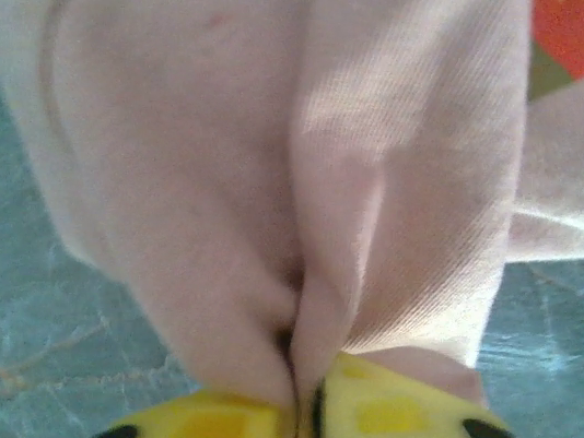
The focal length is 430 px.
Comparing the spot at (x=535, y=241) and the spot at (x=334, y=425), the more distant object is the spot at (x=535, y=241).
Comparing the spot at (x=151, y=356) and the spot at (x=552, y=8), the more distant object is the spot at (x=151, y=356).
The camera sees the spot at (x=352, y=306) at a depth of 9 cm.
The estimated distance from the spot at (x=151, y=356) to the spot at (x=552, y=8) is 12 cm.
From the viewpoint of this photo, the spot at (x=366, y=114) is 8 cm away.
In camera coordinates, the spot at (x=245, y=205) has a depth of 9 cm.
